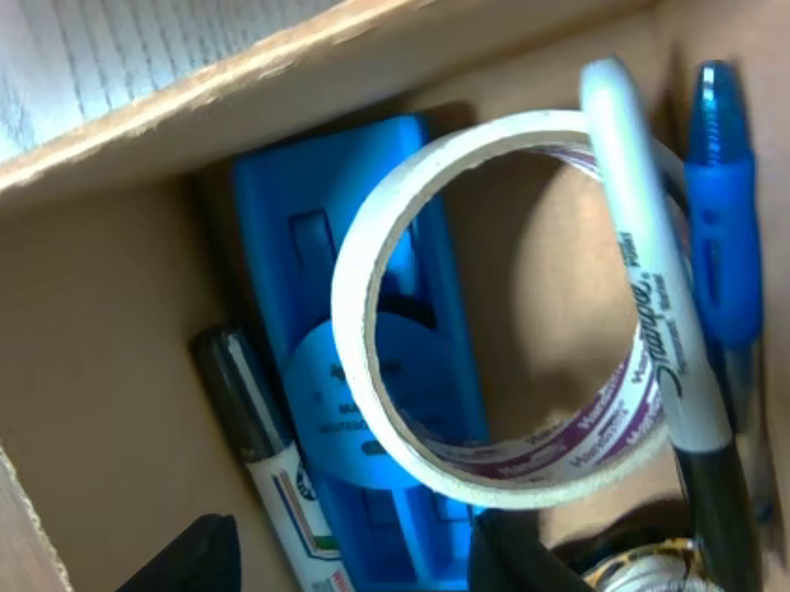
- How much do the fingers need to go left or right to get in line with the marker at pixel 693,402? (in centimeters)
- Estimate: 8 cm right.
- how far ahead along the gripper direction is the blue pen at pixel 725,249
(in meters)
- Still 0.04 m.
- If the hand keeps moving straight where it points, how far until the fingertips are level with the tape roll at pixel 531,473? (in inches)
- 2 in forward.
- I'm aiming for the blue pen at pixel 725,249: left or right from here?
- The blue pen at pixel 725,249? right.
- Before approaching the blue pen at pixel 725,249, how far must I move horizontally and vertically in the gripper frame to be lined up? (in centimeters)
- Move 7 cm right and 4 cm up.
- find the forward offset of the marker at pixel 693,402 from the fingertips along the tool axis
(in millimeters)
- Still 42 mm.
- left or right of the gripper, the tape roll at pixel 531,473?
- Hmm, right.
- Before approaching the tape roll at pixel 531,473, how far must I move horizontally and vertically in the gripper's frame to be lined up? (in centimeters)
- Go 4 cm right and 2 cm down.
